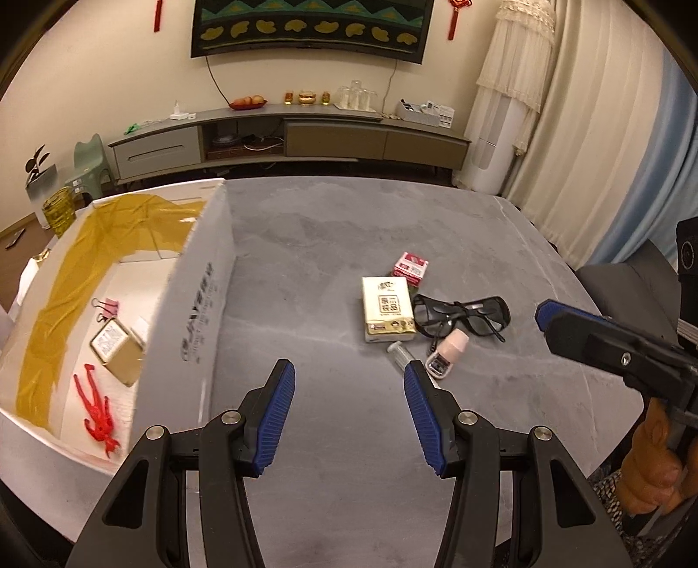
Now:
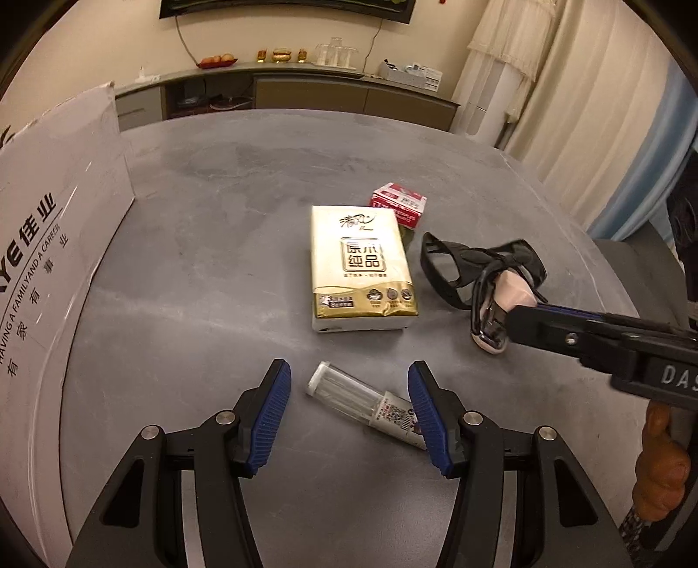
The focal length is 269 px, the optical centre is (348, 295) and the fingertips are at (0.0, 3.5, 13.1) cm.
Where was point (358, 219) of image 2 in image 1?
[386, 285]
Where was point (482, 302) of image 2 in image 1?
[446, 335]
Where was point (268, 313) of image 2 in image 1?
[342, 332]
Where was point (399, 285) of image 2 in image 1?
[407, 319]
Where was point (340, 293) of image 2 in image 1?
[379, 323]
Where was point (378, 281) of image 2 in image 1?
[396, 317]
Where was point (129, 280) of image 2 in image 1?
[254, 313]
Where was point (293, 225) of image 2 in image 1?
[349, 282]
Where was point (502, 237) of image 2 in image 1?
[481, 283]
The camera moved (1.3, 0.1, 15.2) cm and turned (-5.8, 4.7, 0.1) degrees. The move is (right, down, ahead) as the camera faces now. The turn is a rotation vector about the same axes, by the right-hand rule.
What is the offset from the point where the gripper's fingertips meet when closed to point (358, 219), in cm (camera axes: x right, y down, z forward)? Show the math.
Match in image 1: (386, 285)
Lens distortion: small
Corrected for the turn = (386, 285) rotated by (5.8, -4.7, -0.1) degrees = (364, 258)
Disparity in y = 258 - 219 = 39 px
Pixels from centre = 258 - 295 = -37 px
Depth = (focal length * move down - pixels from centre * move ahead) / disparity = (269 * 0.1 - (-37) * 15.2) / 39 = (26.9 - (-562.4)) / 39 = 589.3 / 39 = 15.1 cm
Right of the camera = (x - centre x) * depth / focal length = (358 - 348) * 15.1 / 269 = 0.6 cm
Down from the camera = (y - centre y) * depth / focal length = (219 - 295) * 15.1 / 269 = -4.3 cm
Offset = (right, down, depth) - fingertips = (0.6, -4.3, 15.1) - (0.0, 3.5, 13.1) = (0.6, -7.8, 2.0) cm
Between the fingers? no
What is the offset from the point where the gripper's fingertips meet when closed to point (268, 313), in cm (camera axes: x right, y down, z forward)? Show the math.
Match in image 1: (342, 332)
Lens distortion: small
Corrected for the turn = (342, 332) rotated by (5.8, -4.7, -0.1) degrees = (320, 305)
Disparity in x = 320 - 268 = 52 px
Pixels from centre = 320 - 348 = -28 px
Depth = (focal length * move right - pixels from centre * move ahead) / disparity = (269 * 1.3 - (-28) * 15.2) / 52 = (349.7 - (-425.6)) / 52 = 775.3 / 52 = 14.9 cm
Right of the camera ≈ -4.6 cm
Down from the camera ≈ 1.0 cm
Offset = (right, down, depth) - fingertips = (-4.6, 1.0, 14.9) - (0.0, 3.5, 13.1) = (-4.6, -2.5, 1.8) cm
Between the fingers? no
